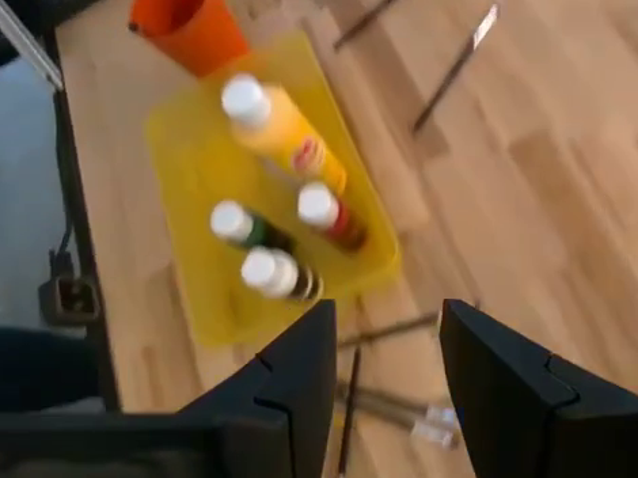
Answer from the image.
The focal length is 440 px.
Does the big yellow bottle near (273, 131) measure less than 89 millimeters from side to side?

Yep

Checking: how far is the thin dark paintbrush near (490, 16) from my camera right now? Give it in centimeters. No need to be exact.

About 43 centimeters

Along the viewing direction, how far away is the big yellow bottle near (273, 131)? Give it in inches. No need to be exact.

About 12 inches

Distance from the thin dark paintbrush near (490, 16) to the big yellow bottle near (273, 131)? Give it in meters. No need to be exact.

About 0.27 meters

